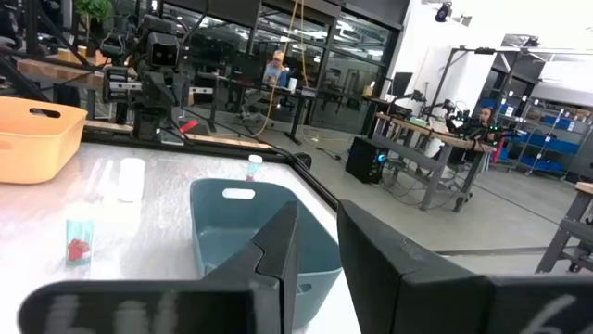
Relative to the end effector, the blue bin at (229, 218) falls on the left.
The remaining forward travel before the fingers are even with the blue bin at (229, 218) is 27.8 cm.
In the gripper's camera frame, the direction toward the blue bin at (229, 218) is down.
